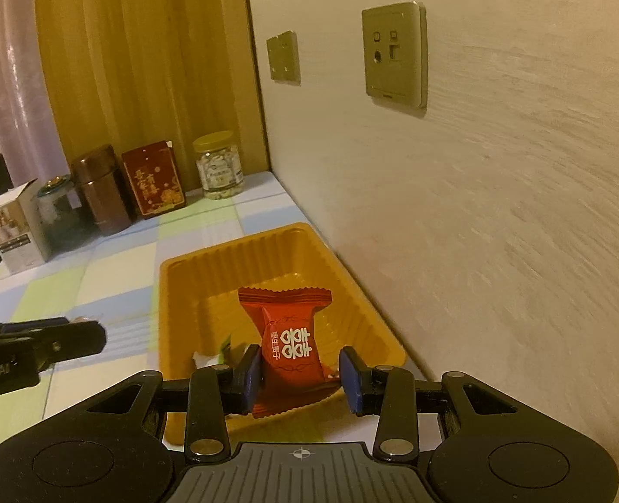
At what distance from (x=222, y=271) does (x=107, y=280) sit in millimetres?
258

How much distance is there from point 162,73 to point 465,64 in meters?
0.680

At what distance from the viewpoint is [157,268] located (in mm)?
516

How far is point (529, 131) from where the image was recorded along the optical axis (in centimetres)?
13.7

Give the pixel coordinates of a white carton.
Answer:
(16, 228)

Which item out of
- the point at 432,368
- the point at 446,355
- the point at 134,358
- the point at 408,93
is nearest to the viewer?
the point at 408,93

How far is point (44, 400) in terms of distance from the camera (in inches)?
11.57

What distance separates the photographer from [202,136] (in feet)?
2.354

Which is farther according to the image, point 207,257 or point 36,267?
point 36,267

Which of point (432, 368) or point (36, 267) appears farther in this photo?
point (36, 267)

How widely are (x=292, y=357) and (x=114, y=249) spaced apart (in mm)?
620

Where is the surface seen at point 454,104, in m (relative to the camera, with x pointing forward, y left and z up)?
(0.186, -0.097, 0.100)

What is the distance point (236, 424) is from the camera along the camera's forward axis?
216 mm

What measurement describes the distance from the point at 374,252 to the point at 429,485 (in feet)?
1.087

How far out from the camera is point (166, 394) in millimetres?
78

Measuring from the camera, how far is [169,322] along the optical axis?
31.8cm

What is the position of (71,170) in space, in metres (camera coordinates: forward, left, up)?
(0.622, 0.577, 0.211)

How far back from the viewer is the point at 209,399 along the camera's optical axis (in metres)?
0.072
